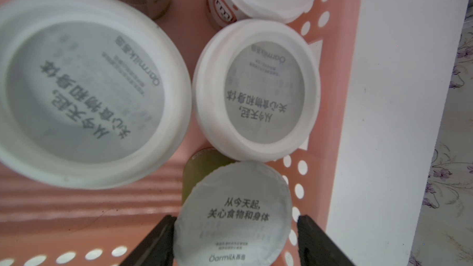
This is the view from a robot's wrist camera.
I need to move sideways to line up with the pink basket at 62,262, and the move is 12.6cm to the left.
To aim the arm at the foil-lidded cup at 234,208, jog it 0.1cm to the right and 1.6cm up.
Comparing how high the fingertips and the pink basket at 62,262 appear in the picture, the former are higher.
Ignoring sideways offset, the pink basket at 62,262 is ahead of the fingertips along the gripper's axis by 1.0cm.
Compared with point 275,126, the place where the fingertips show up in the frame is lower.
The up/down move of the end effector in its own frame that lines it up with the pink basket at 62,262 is 5.5cm down.
